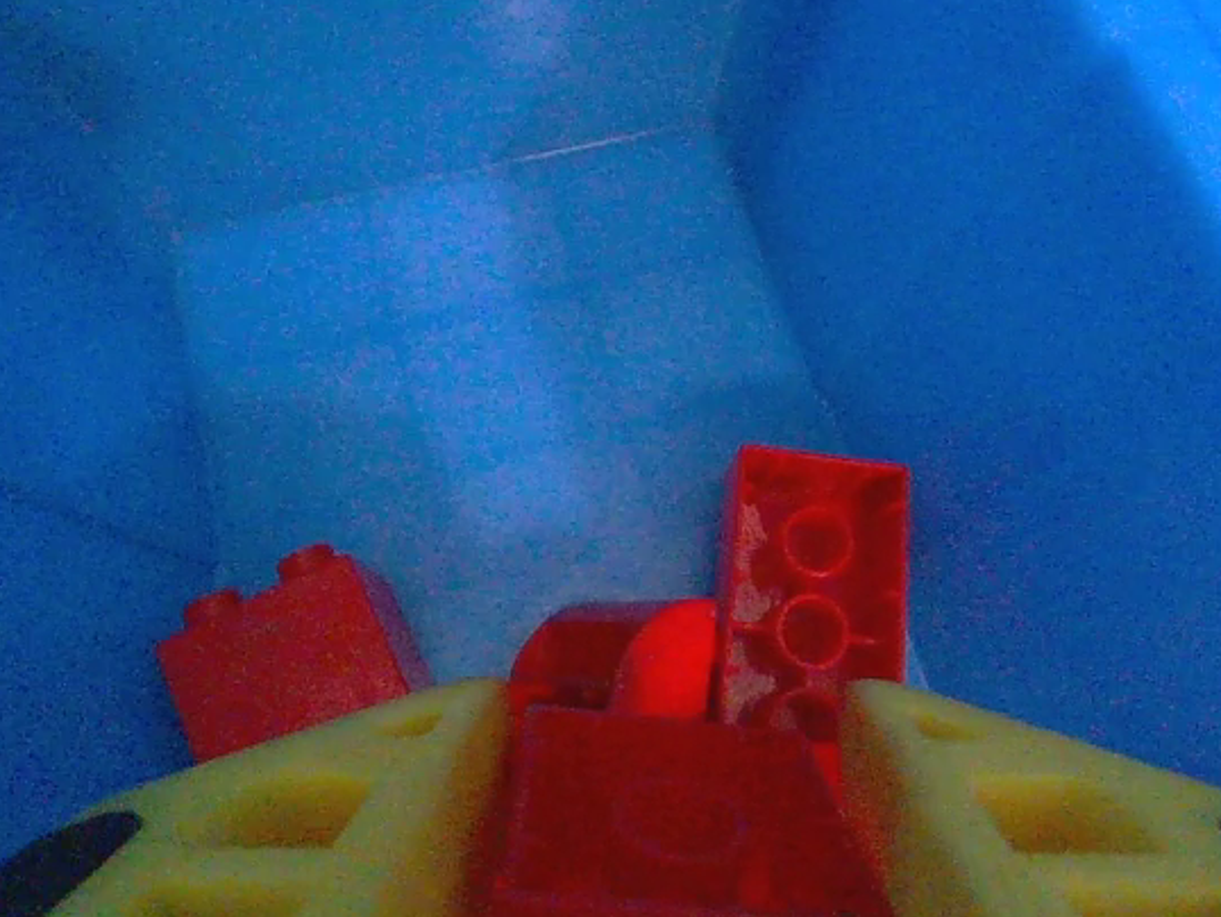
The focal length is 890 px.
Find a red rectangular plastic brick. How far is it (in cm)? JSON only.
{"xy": [813, 529], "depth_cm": 15.9}
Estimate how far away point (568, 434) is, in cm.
18.3
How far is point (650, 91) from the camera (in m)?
0.190
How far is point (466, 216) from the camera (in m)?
0.196
